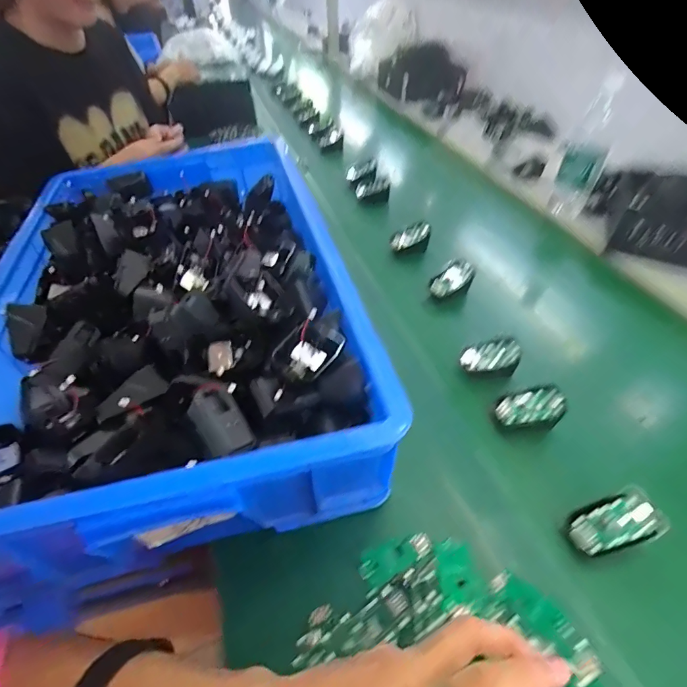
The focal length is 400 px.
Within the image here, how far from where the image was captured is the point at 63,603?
0.365 metres

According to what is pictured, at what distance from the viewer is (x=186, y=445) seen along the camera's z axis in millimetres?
343

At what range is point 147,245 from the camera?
53.2cm

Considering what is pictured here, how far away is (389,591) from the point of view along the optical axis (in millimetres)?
347

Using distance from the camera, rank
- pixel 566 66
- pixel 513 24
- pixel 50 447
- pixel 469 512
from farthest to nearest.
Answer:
1. pixel 566 66
2. pixel 513 24
3. pixel 469 512
4. pixel 50 447

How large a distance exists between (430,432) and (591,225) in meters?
0.628

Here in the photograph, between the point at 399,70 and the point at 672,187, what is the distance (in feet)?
3.259

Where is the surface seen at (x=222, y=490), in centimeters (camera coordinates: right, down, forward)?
(-8.7, 10.6, 29.3)

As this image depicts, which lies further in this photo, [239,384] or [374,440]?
[239,384]

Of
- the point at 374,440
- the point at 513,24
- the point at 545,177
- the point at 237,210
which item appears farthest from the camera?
the point at 513,24

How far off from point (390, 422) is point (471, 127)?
3.750ft

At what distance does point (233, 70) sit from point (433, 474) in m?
2.052

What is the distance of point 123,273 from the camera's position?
52.8cm

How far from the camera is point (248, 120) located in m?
1.133

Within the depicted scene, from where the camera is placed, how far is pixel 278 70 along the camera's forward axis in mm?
1814

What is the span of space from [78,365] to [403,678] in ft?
1.382

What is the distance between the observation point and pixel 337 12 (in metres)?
1.799

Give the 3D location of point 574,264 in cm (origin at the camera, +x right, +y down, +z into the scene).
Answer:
(49.3, -16.8, 86.3)

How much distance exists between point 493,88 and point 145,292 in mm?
1495

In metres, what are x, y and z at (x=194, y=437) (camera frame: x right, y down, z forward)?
(-0.127, 0.080, 0.344)

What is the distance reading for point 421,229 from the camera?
0.718 metres

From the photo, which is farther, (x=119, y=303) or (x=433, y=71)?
(x=433, y=71)
